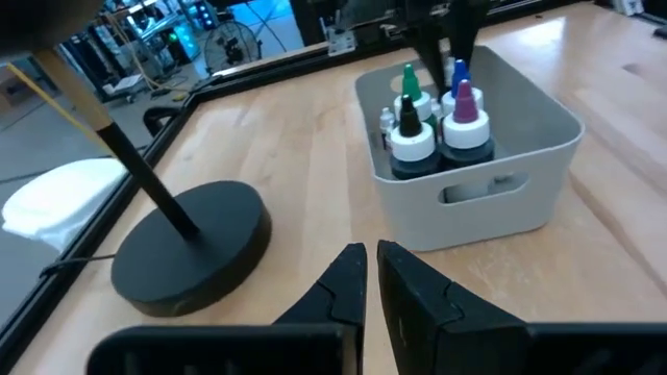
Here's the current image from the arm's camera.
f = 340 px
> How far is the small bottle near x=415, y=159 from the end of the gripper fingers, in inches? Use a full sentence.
Distance from the claw tips to the small bottle near x=415, y=159 is estimated at 4.8 in.
